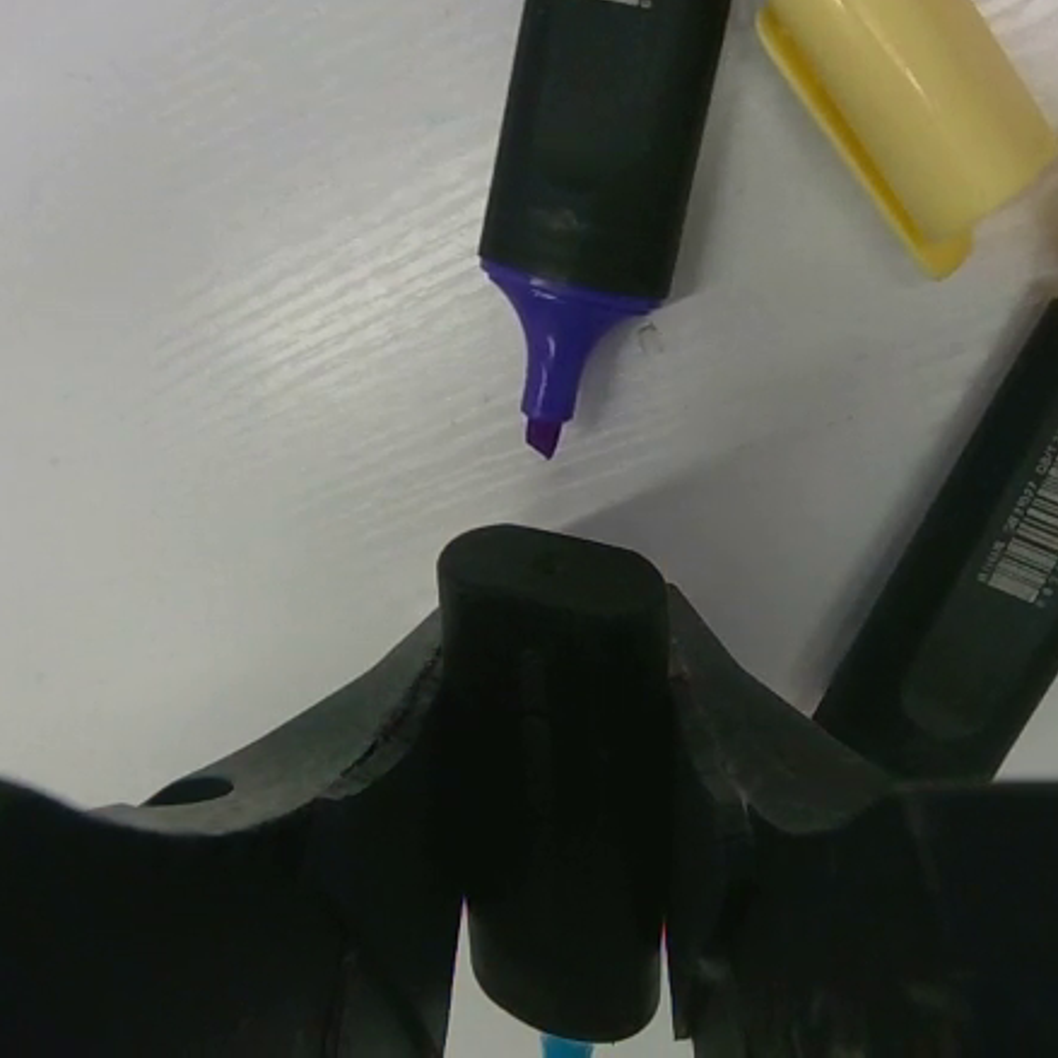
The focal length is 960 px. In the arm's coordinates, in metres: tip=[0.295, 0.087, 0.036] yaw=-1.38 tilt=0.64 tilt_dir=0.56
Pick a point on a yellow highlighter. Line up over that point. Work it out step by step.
Yellow highlighter: pixel (876, 34)
Going straight down, the gripper lands at: (586, 582)
Gap right in the image ≈ 0.042 m
Gap up in the image ≈ 0.079 m
Image right, in the arm's axes = (cos(yaw), sin(yaw)) = (cos(-1.38), sin(-1.38)) = (0.190, -0.982)
Image up, in the arm's axes = (-sin(yaw), cos(yaw)) = (0.982, 0.190)
Move = gap right × image right + gap up × image up = 0.042 × (0.190, -0.982) + 0.079 × (0.982, 0.190) = (0.086, -0.026) m
Target = tip + move = (0.295, 0.087) + (0.086, -0.026) = (0.381, 0.061) m
Length of the move = √(0.086² + (-0.026)²) = 0.090 m
Lined up before the move (within 0.02 m)? 0.090 ≥ 0.02, so no
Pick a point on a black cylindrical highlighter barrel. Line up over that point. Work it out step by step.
Black cylindrical highlighter barrel: pixel (555, 647)
Going straight down, the gripper lands at: (586, 582)
Gap right in the image ≈ 0.013 m, after correcting for the viewing angle (in raw pixels, the point is left of the landing spot)
Gap up in the image ≈ 0.016 m, after correcting for the viewing angle (in raw pixels, the point is below the landing spot)
Image right, in the arm's axes = (cos(yaw), sin(yaw)) = (cos(-1.38), sin(-1.38)) = (0.190, -0.982)
Image up, in the arm's axes = (-sin(yaw), cos(yaw)) = (0.982, 0.190)
Move = gap right × image right + gap up × image up = 0.013 × (0.190, -0.982) + 0.016 × (0.982, 0.190) = (0.018, -0.010) m
Target = tip + move = (0.295, 0.087) + (0.018, -0.010) = (0.313, 0.077) m
Length of the move = √(0.018² + (-0.010)²) = 0.021 m
Lined up before the move (within 0.02 m)? 0.021 ≥ 0.02, so no
